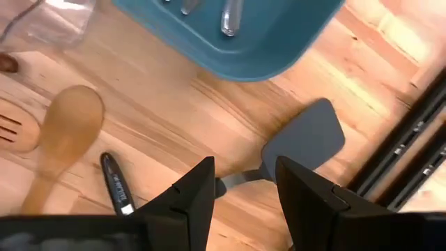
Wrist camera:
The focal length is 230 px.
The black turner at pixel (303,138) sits 0.174 m from the gripper's fingertips.
